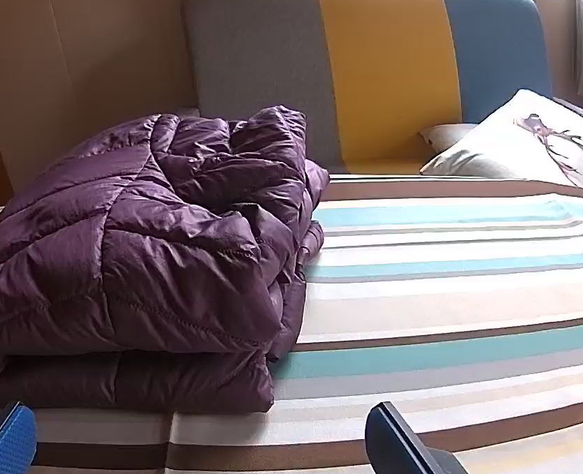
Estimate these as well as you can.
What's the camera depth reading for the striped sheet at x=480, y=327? I'd say 28.2 cm.
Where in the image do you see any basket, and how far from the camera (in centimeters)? No basket in view, so I can't say.
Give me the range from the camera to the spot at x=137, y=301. I'd say 19.8 cm.
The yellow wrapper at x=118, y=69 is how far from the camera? I can't answer that: there isn't a yellow wrapper in the photo.
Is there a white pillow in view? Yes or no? Yes
